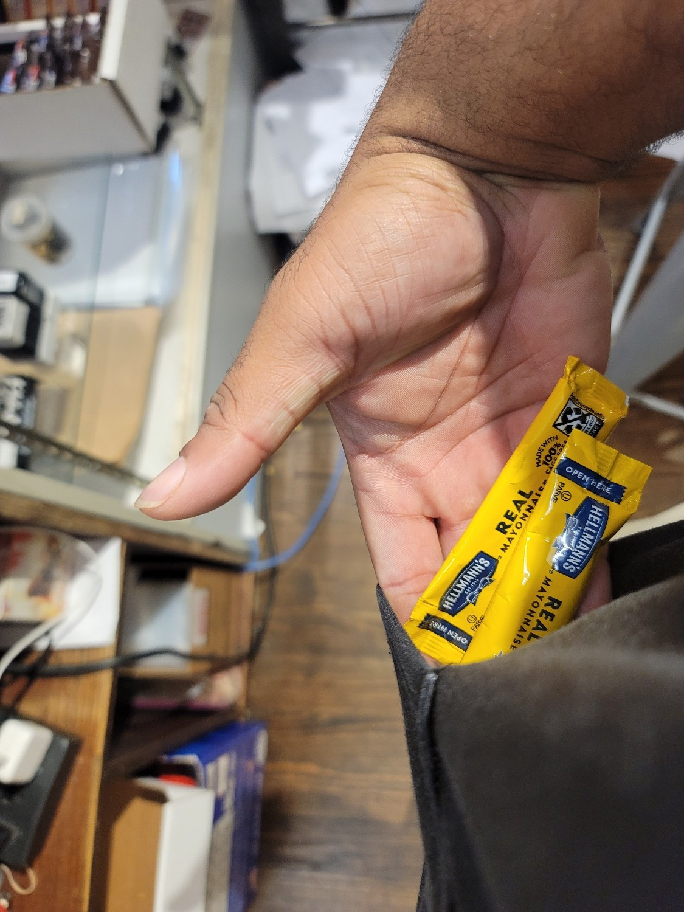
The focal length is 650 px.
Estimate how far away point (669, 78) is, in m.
0.163
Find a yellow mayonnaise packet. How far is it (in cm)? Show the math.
Pixel: (509, 514)
Edge pixels: (421, 650), (596, 371)
Apparent size = √((596 - 421)² + (650 - 371)²) = 329 px
Real size ≈ 10.3 cm
Distance = focal length × real size / apparent size = 650 × 10.3 / 329 = 20.3 cm
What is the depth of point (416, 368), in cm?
21.3
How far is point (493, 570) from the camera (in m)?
0.201
